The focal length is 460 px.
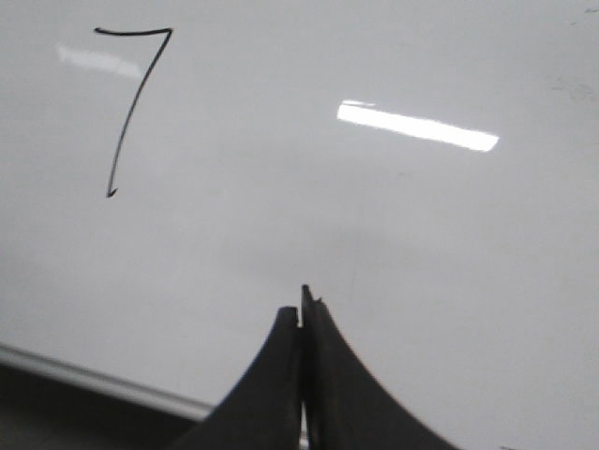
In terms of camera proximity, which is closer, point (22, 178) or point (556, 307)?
point (556, 307)

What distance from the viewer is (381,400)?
0.074 metres

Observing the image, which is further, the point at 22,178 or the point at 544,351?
the point at 22,178

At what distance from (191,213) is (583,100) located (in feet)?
1.085

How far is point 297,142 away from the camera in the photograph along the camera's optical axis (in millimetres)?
391

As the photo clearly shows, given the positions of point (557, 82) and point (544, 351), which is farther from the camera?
point (544, 351)

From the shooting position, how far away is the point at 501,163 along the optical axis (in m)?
0.369

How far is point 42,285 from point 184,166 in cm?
18.8

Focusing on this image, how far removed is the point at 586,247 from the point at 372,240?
0.166 meters

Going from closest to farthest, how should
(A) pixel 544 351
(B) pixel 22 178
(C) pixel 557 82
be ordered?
(C) pixel 557 82 → (A) pixel 544 351 → (B) pixel 22 178

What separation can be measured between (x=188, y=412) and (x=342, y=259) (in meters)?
0.214

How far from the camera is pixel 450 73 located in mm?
363

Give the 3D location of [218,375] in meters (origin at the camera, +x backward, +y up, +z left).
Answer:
(-0.444, -0.143, 0.077)

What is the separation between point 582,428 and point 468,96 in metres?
0.292

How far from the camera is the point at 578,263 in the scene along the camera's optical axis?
37.3 centimetres

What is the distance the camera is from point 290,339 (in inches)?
3.71

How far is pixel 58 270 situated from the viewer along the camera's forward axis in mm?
447

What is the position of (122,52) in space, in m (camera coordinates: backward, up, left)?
(-0.403, 0.151, 0.155)

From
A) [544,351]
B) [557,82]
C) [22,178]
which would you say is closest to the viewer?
[557,82]

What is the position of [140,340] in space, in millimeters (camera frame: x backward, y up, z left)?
(-449, -111, 153)

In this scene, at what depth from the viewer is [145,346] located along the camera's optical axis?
0.449m

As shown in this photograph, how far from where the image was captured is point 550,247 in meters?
0.375

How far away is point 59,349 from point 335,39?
39.1 centimetres
